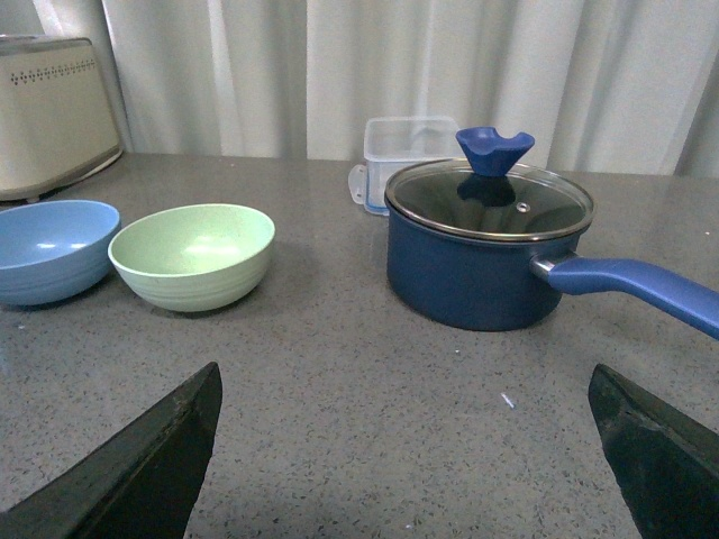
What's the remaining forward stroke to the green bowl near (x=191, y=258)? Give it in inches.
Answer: I'd say 12.0 inches.
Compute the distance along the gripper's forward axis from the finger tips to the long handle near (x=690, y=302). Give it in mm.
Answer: About 117 millimeters, forward only.
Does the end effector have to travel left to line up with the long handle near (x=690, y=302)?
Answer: Nope
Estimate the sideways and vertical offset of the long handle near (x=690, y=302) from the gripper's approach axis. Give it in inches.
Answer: It's 6.4 inches to the right and 2.3 inches down in the gripper's frame.
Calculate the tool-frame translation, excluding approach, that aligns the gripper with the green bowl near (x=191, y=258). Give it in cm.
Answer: The sideways and vertical offset from the gripper's axis to the green bowl near (x=191, y=258) is 17.2 centimeters to the left and 13.3 centimeters down.
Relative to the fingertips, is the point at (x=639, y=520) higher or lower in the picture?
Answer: In the picture, the point at (x=639, y=520) appears lower than the fingertips.
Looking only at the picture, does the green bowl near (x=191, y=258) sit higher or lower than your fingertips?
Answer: In the picture, the green bowl near (x=191, y=258) appears higher than the fingertips.
